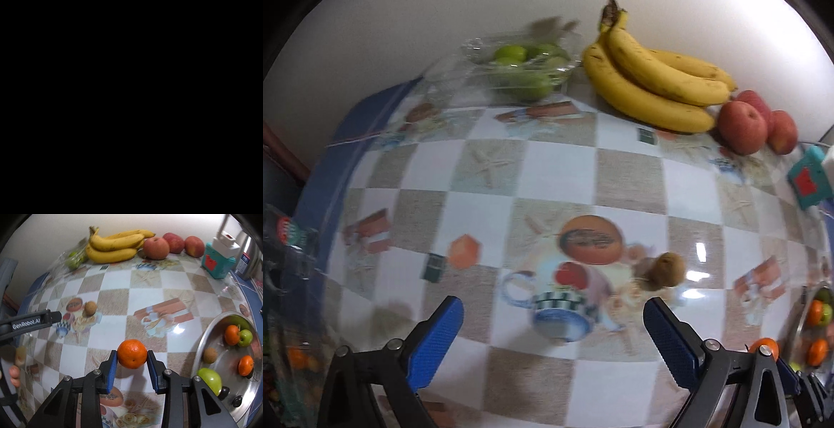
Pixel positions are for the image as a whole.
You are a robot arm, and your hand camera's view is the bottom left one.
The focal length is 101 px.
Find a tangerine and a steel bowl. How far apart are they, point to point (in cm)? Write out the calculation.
Tangerine: at (131, 353), depth ≈ 10.5 cm
Steel bowl: at (213, 327), depth ≈ 11.2 cm
Offset across the image ≈ 12.5 cm
Depth offset = 11.2 - 10.5 = 0.7 cm
Distance = √(offset across the image² + depth offset²) = √(12.5² + 0.7²) = 12.5 cm
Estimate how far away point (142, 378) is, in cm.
13.4
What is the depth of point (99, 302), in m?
0.194
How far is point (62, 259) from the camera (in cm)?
30.1
